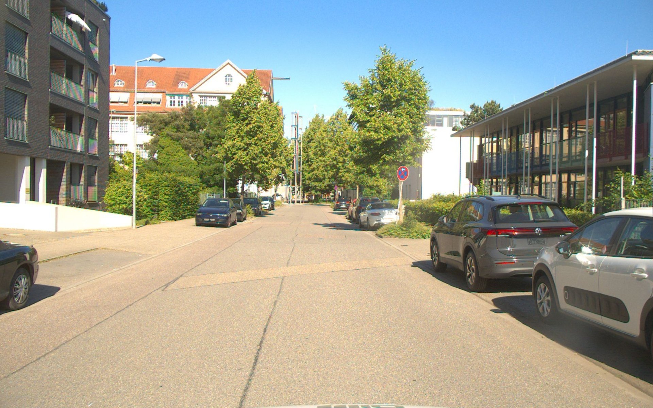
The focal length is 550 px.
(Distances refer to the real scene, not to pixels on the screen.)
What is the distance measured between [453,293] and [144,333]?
5.29 meters

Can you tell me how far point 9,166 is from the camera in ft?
95.4

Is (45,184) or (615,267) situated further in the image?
(45,184)

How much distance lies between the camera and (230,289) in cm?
947

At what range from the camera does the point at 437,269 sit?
12541 mm

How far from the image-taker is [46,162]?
96.3 ft

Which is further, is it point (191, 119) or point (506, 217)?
point (191, 119)

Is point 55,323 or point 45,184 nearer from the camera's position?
point 55,323

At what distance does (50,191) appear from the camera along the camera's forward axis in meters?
31.6

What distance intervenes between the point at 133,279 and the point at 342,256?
6182 millimetres

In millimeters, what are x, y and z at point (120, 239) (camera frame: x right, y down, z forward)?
(-7271, 1288, 18920)

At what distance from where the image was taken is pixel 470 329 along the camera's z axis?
6766 millimetres

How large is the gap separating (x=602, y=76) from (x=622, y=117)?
24.8 ft

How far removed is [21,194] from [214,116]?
86.1ft

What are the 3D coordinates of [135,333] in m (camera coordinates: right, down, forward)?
(-2.27, 1.46, 6.35)

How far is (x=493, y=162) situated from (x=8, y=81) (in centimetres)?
3170

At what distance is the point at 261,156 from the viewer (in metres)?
39.0

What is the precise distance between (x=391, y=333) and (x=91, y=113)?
3350cm

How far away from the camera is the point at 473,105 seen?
76.2 meters

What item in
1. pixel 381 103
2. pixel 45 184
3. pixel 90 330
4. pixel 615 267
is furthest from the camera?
pixel 45 184

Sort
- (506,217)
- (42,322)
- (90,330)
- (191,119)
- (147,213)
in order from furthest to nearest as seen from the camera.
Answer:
(191,119) > (147,213) > (506,217) > (42,322) > (90,330)

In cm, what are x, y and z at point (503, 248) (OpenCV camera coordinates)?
(283, 76, 907)

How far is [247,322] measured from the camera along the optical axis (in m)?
6.94
